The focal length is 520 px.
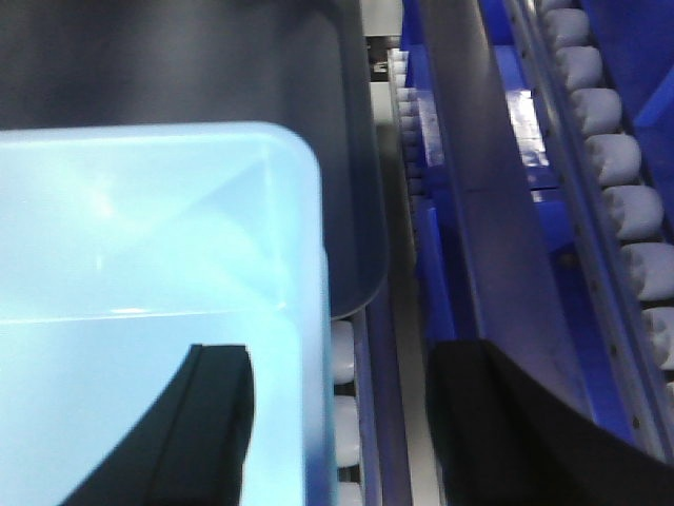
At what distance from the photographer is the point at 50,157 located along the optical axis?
0.640 feet

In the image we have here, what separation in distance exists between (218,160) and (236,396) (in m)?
0.125

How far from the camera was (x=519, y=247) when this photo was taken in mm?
263

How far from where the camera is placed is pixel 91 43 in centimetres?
37.9

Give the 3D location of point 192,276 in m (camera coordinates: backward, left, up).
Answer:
(-0.248, 0.069, -0.020)

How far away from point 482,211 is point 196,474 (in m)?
0.232

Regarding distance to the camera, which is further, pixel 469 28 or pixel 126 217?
pixel 469 28

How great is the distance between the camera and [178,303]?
0.261m

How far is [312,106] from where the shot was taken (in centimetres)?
34.7

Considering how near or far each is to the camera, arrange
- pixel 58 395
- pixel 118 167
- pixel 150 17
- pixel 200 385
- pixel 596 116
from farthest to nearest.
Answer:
pixel 150 17
pixel 596 116
pixel 58 395
pixel 118 167
pixel 200 385

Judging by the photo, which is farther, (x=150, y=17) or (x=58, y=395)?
(x=150, y=17)

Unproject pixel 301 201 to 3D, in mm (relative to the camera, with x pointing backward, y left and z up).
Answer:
(-188, 13, 12)

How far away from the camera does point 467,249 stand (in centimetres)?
29.3

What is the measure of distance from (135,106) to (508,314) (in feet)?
0.891

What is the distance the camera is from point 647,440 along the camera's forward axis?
261 mm

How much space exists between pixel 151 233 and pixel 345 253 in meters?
0.124

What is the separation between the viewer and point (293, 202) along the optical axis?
0.672ft

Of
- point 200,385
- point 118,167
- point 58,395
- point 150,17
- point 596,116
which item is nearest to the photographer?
point 200,385

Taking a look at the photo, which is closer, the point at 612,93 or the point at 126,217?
the point at 126,217

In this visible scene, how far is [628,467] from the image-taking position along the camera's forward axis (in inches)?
2.71

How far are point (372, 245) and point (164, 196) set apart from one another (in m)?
0.137

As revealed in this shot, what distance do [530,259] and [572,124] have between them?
0.119 metres

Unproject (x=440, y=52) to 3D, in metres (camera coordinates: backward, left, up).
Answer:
(-0.327, -0.065, 0.115)
